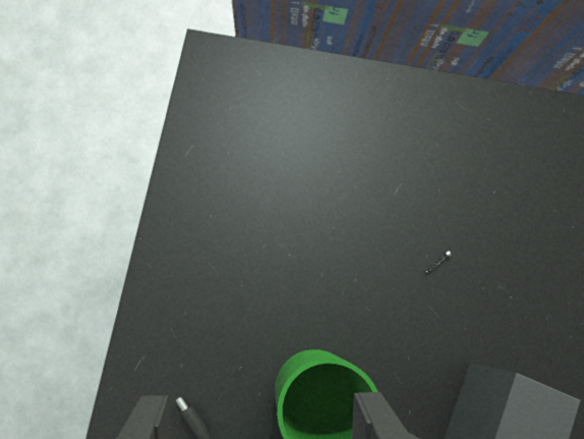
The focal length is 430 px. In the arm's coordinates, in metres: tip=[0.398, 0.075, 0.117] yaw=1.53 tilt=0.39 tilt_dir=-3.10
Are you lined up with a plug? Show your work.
Plug: pixel (193, 422)
Going straight down, the gripper lands at: (263, 366)
Gap right in the picture ≈ -0.055 m
Gap up in the picture ≈ -0.040 m
Picture right, in the arm's axes = (cos(yaw), sin(yaw)) = (cos(1.53), sin(1.53)) = (0.041, 0.999)
Picture up, in the arm's axes = (-sin(yaw), cos(yaw)) = (-0.999, 0.041)
Move = gap right * picture right + gap up * picture up = -0.055 * (0.041, 0.999) + (-0.040) * (-0.999, 0.041) = (0.038, -0.057) m
New position = tip + move = (0.398, 0.075) + (0.038, -0.057) = (0.436, 0.018) m
Length of the move = sqrt(0.038^2 + (-0.057)^2) = 0.069 m
Lined up (within 0.02 m)? 0.069 >= 0.02, so no
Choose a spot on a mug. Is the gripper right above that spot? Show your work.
Mug: pixel (317, 412)
Going straight down, the gripper lands at: (263, 366)
Gap right in the picture ≈ 0.043 m
Gap up in the picture ≈ -0.035 m
Picture right, in the arm's axes = (cos(yaw), sin(yaw)) = (cos(1.53), sin(1.53)) = (0.041, 0.999)
Picture up, in the arm's axes = (-sin(yaw), cos(yaw)) = (-0.999, 0.041)
Move = gap right * picture right + gap up * picture up = 0.043 * (0.041, 0.999) + (-0.035) * (-0.999, 0.041) = (0.037, 0.042) m
New position = tip + move = (0.398, 0.075) + (0.037, 0.042) = (0.435, 0.117) m
Length of the move = sqrt(0.037^2 + 0.042^2) = 0.056 m
Lined up (within 0.02 m)? 0.056 >= 0.02, so no
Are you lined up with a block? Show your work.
Block: pixel (513, 426)
Going straight down, the gripper lands at: (263, 366)
Gap right in the picture ≈ 0.163 m
Gap up in the picture ≈ -0.032 m
Picture right, in the arm's axes = (cos(yaw), sin(yaw)) = (cos(1.53), sin(1.53)) = (0.041, 0.999)
Picture up, in the arm's axes = (-sin(yaw), cos(yaw)) = (-0.999, 0.041)
Move = gap right * picture right + gap up * picture up = 0.163 * (0.041, 0.999) + (-0.032) * (-0.999, 0.041) = (0.039, 0.162) m
New position = tip + move = (0.398, 0.075) + (0.039, 0.162) = (0.437, 0.237) m
Length of the move = sqrt(0.039^2 + 0.162^2) = 0.167 m
Lined up (within 0.02 m)? 0.167 >= 0.02, so no
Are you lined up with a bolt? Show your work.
Bolt: pixel (439, 261)
Going straight down, the gripper lands at: (263, 366)
Gap right in the picture ≈ 0.151 m
Gap up in the picture ≈ 0.086 m
Picture right, in the arm's axes = (cos(yaw), sin(yaw)) = (cos(1.53), sin(1.53)) = (0.041, 0.999)
Picture up, in the arm's axes = (-sin(yaw), cos(yaw)) = (-0.999, 0.041)
Move = gap right * picture right + gap up * picture up = 0.151 * (0.041, 0.999) + 0.086 * (-0.999, 0.041) = (-0.080, 0.154) m
New position = tip + move = (0.398, 0.075) + (-0.080, 0.154) = (0.318, 0.229) m
Length of the move = sqrt((-0.080)^2 + 0.154^2) = 0.174 m
Lined up (within 0.02 m)? 0.174 >= 0.02, so no
